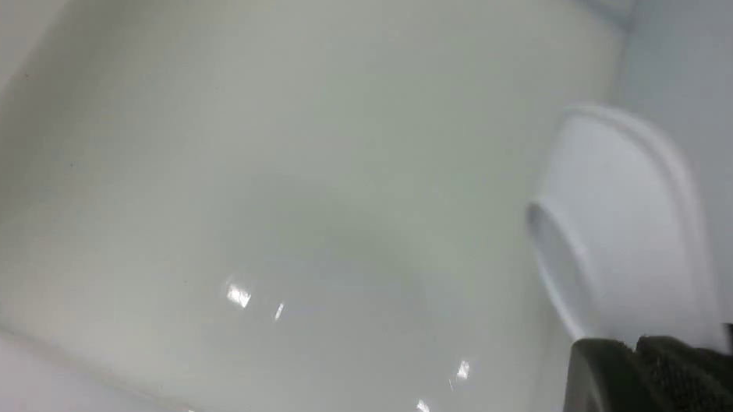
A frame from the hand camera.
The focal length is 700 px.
* **far object pixel <331, 107> vs pixel <161, 315>:** pixel <331, 107>
* **pixel <323, 26>/pixel <109, 230> closer to camera:** pixel <109, 230>
* **depth at pixel <450, 361>:** 40.7 centimetres
* **pixel <238, 116> depth (from camera):** 40.7 centimetres
* **camera range to pixel <353, 206>:** 41.5 centimetres
* **d(pixel <450, 361>, pixel <331, 107>):** 16.8 centimetres
